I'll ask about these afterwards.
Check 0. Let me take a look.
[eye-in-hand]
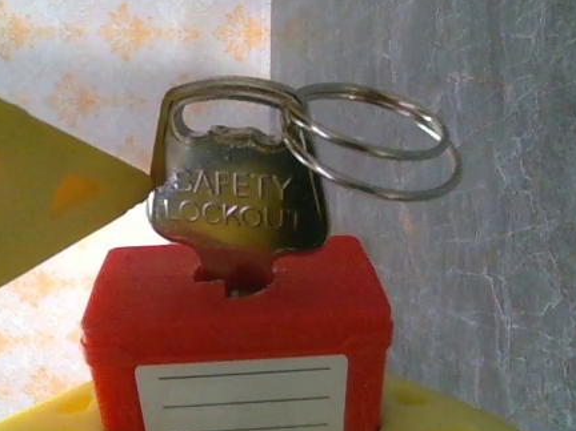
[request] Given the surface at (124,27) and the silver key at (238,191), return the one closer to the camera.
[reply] The silver key at (238,191)
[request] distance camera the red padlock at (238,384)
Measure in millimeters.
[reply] 65 mm
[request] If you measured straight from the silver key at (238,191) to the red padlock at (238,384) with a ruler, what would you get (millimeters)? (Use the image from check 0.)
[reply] 25 mm
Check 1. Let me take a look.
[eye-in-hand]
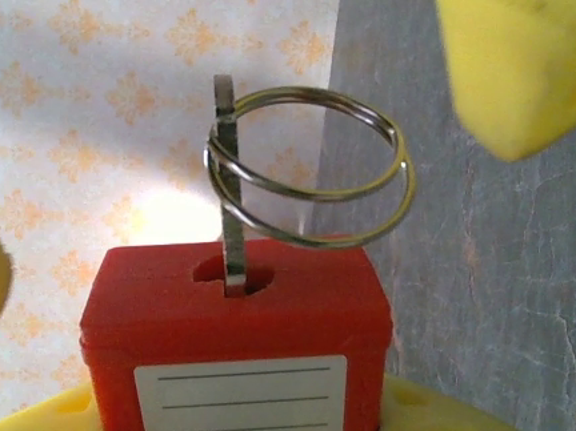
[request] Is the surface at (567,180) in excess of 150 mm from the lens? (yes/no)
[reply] Yes
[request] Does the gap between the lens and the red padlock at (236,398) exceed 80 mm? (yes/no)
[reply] No
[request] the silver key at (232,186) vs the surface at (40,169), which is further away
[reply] The surface at (40,169)
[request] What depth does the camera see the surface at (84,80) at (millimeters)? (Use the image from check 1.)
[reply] 555 mm
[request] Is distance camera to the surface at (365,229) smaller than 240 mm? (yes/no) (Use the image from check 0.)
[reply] No
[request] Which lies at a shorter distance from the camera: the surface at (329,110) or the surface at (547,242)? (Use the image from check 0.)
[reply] The surface at (547,242)
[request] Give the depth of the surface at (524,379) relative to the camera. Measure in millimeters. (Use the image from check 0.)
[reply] 206 mm
